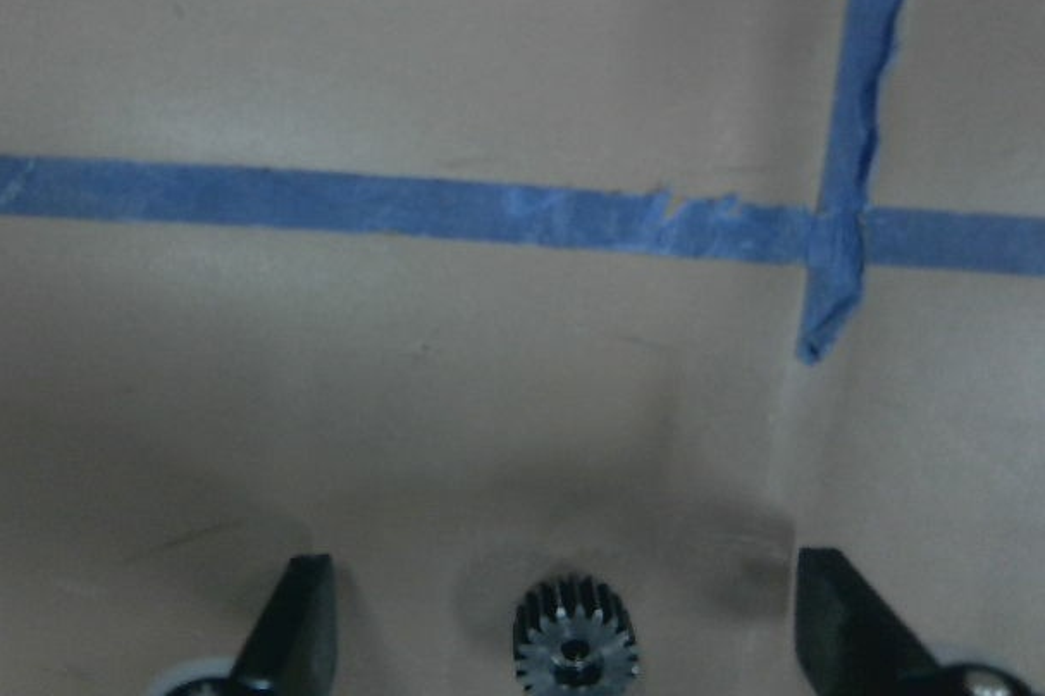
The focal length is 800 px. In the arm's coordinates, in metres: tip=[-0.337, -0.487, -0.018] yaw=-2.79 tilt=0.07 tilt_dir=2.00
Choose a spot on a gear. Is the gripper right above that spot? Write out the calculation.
Gear: at (572, 627)
Spot straight below the gripper: (560, 571)
Gap right in the image: about 0.000 m
Gap up in the image: about 0.003 m
Image right, in the arm's axes = (cos(yaw), sin(yaw)) = (cos(-2.79), sin(-2.79)) = (-0.939, -0.344)
Image up, in the arm's axes = (-sin(yaw), cos(yaw)) = (0.344, -0.939)
Move = gap right * image right + gap up * image up = 0.000 * (-0.939, -0.344) + 0.003 * (0.344, -0.939) = (0.001, -0.003) m
Target = tip + move = (-0.337, -0.487) + (0.001, -0.003) = (-0.336, -0.490) m
Length of the move = sqrt(0.001^2 + (-0.003)^2) = 0.003 m
Lined up (within 0.02 m)? 0.003 < 0.02, so yes
